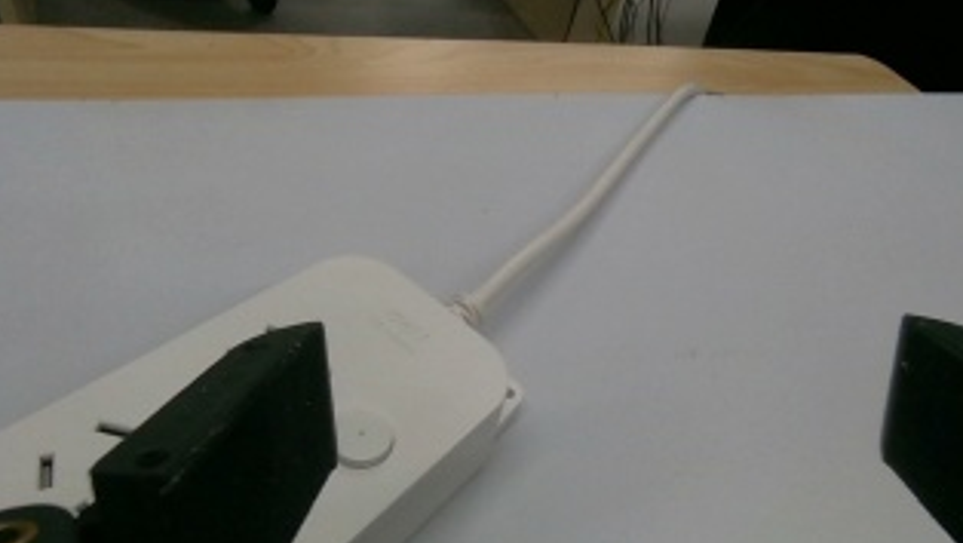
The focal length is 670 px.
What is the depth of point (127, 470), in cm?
6.1
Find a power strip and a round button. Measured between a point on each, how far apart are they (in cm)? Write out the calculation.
Power strip: at (424, 391), depth ≈ 16.6 cm
Round button: at (366, 434), depth ≈ 15.1 cm
Gap across the image ≈ 1.4 cm
Depth gap = 16.6 - 15.1 = 1.5 cm
Total distance = sqrt(gap across the image^2 + depth gap^2) = sqrt(1.4^2 + 1.5^2) = 2.1 cm
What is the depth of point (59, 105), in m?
0.246
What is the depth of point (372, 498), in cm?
14.4
